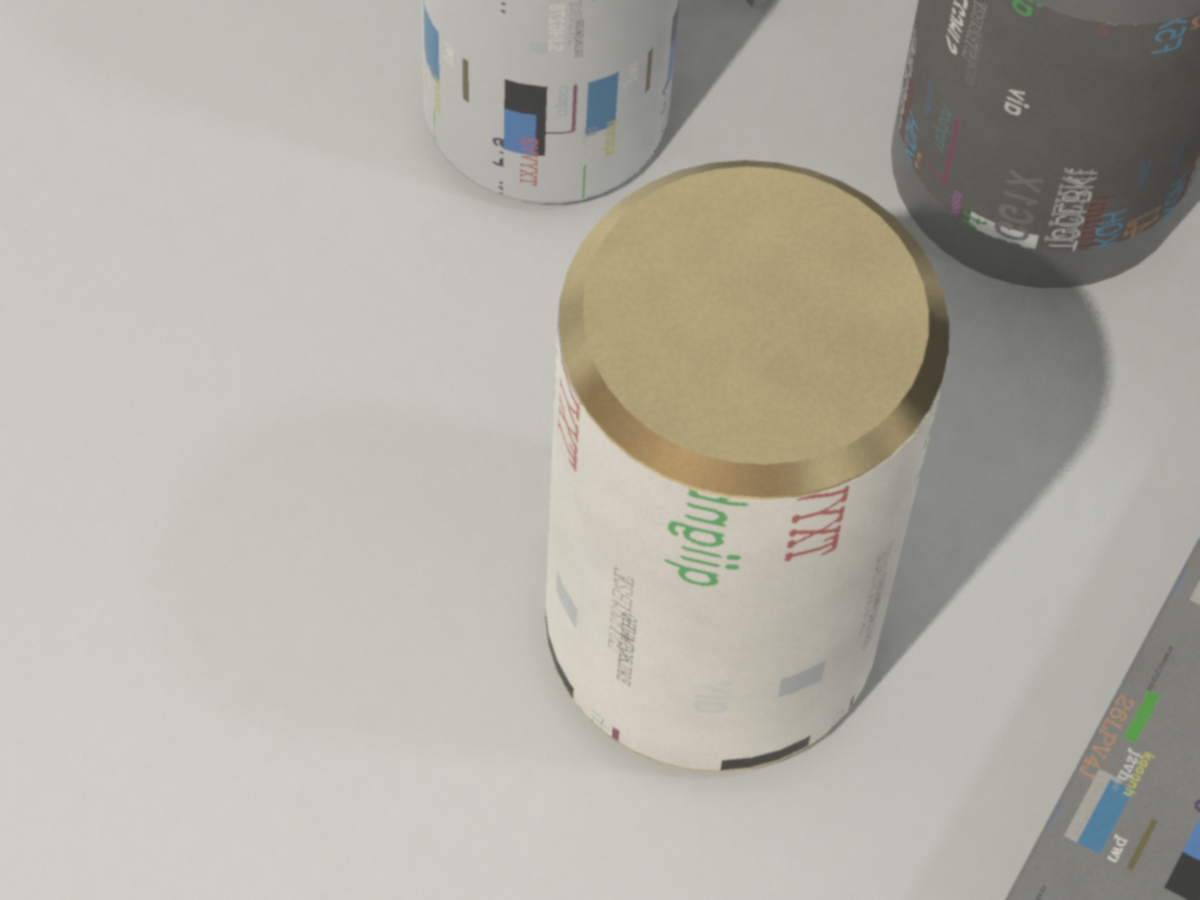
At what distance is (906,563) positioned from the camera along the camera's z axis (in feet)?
2.19

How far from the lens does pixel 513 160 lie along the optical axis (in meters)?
0.69

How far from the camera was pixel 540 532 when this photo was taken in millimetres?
668

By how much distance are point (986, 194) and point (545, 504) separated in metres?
0.11

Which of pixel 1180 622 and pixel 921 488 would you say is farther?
pixel 921 488

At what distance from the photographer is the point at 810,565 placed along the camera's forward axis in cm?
56.6

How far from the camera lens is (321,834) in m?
0.64

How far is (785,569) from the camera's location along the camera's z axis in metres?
0.56

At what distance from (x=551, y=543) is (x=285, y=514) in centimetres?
7.6

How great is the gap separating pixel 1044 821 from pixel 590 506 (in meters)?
0.13

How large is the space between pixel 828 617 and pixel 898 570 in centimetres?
8.0

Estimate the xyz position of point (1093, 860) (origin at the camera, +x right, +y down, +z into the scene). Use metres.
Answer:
(0.089, 0.074, 0.595)

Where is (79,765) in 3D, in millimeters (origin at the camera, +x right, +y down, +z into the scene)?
(-101, 61, 640)

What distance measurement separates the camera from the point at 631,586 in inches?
22.91

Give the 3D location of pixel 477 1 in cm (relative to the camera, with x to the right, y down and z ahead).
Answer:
(-2.4, -8.8, 64.5)

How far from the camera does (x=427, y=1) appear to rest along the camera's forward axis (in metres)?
0.67

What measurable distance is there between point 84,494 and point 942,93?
0.19 m

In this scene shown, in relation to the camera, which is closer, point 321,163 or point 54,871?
point 54,871

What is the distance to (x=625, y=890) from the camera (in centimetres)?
63.2

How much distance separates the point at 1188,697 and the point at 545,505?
13.8 cm

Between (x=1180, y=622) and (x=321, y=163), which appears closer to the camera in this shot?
(x=1180, y=622)
